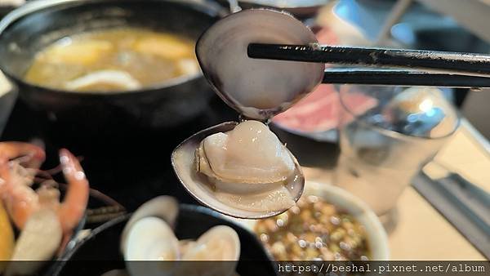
how about the clam located at 256,97, is it farther than 500 mm from the camera -> no
Compute the depth of the glass of water located at 388,139 in camera coordinates. Report lengths in millimetres. -> 383 mm.
The open clam shell located at 204,184 — depth, in millimetres? -> 280 mm.
Is it more than 400 mm from the camera to the clam meat located at 248,167? -> no
How far back from the lens is the spot at 79,83, in millimetres? -> I'd say 430 mm.
Of the spot at 232,201 and the spot at 328,203, which has the smaller depth? -> It looks like the spot at 232,201 is nearer.
depth from camera for the spot at 59,100
Report lengths in millimetres. -> The depth is 351 mm.
